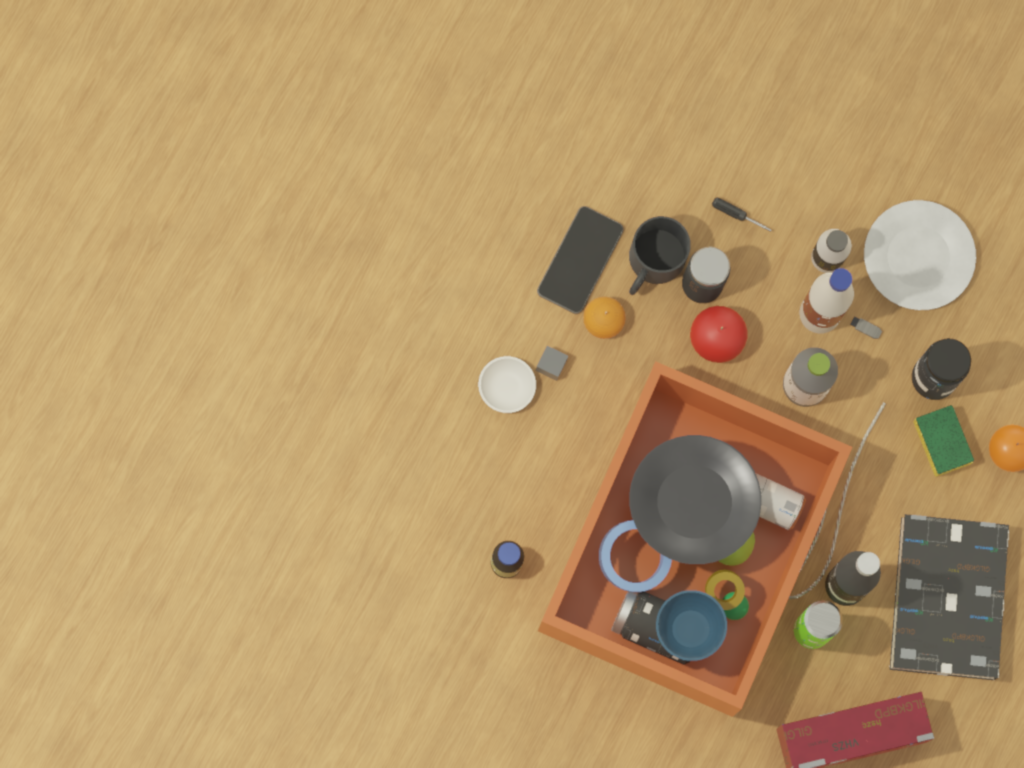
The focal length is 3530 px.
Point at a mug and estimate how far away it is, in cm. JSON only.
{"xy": [658, 251], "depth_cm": 509.4}
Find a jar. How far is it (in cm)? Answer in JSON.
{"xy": [706, 275], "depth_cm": 496.8}
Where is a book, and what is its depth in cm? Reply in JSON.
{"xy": [949, 597], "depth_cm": 498.9}
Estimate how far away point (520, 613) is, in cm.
499.3
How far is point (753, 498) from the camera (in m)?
4.929
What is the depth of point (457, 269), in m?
5.081
